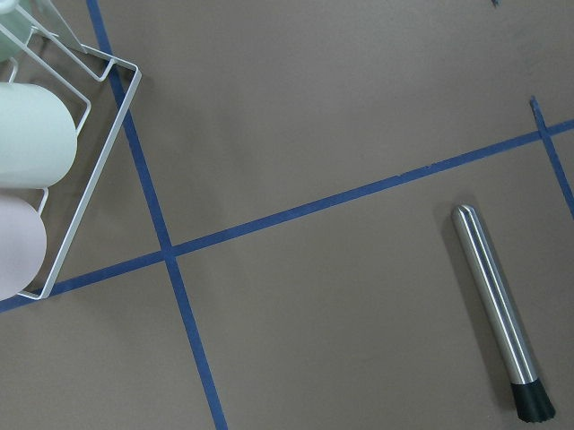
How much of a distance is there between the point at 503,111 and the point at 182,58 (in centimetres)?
33.4

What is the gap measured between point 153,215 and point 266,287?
0.13 m

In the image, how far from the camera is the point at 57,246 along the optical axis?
0.38 meters

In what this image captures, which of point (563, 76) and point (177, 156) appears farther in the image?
point (563, 76)

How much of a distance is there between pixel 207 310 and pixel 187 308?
18 mm

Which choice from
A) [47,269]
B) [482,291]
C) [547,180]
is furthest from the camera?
[547,180]

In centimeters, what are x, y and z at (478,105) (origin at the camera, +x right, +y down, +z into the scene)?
(20.0, -11.7, 43.5)

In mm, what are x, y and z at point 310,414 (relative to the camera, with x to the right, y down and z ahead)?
(22, 184, 387)

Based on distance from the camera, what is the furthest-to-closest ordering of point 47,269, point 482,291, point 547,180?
point 547,180, point 482,291, point 47,269

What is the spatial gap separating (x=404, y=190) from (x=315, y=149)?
0.10 metres

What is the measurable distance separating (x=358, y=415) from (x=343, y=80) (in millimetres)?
327

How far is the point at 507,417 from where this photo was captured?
404mm

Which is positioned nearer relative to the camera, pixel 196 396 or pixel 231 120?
pixel 196 396

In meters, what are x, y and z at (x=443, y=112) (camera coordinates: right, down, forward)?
(0.162, -0.108, 0.430)

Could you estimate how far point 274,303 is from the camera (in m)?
0.39

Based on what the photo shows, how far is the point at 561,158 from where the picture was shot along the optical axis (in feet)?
1.44

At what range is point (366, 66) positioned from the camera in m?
0.43

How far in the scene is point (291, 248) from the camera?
400 millimetres

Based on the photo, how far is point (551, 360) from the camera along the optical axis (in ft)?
1.36

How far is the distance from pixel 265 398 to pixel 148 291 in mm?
146

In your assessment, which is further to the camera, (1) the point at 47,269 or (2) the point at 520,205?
(2) the point at 520,205

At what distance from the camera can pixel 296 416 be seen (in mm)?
385

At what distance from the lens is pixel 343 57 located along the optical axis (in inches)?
16.75
